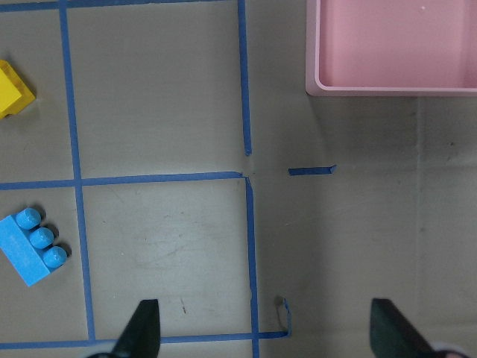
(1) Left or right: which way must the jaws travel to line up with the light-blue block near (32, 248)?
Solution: Left
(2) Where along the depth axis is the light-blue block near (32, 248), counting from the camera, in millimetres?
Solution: 464 millimetres
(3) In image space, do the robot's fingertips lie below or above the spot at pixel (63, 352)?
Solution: Above
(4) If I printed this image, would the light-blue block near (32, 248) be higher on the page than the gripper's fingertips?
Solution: Yes
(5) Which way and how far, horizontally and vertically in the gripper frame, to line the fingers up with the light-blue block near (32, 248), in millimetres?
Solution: 295 millimetres left / 68 millimetres down
